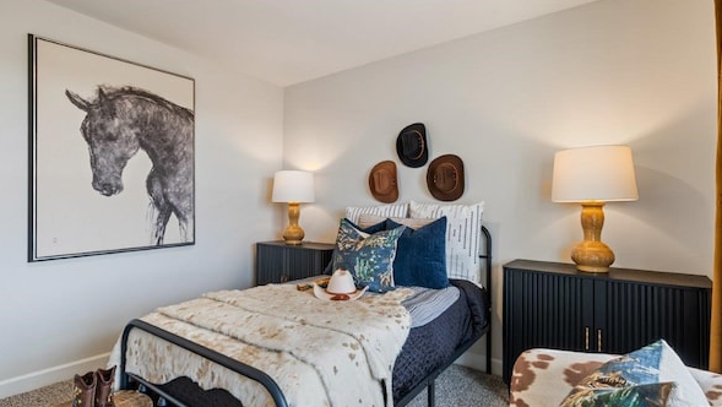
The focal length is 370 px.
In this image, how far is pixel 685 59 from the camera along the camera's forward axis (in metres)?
2.20

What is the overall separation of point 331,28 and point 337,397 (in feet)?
8.09

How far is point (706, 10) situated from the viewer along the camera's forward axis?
2144 mm

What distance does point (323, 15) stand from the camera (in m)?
2.58

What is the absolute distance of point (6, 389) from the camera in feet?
7.55

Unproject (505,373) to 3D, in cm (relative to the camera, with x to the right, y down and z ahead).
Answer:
(93, 110, 243)

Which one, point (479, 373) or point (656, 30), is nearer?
point (656, 30)

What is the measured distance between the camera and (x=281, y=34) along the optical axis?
9.44ft

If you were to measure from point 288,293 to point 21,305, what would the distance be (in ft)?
5.81

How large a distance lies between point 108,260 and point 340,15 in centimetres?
246

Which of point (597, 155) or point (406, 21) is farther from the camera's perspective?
point (406, 21)

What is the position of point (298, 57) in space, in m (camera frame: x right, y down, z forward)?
(-0.56, -1.30, 3.30)

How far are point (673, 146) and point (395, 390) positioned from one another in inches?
83.9

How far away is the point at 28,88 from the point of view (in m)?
2.36

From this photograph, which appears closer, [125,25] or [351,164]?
[125,25]

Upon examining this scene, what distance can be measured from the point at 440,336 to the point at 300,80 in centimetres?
298

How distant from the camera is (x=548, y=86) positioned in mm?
2603

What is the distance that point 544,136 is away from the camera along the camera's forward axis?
261cm

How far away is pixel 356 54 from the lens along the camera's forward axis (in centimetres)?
326

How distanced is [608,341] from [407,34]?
242 centimetres

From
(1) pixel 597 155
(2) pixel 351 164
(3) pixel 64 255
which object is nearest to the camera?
(1) pixel 597 155

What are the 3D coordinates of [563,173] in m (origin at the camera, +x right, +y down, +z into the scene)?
(1.19, -0.18, 2.23)

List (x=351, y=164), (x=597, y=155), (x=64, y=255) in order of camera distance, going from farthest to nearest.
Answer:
1. (x=351, y=164)
2. (x=64, y=255)
3. (x=597, y=155)
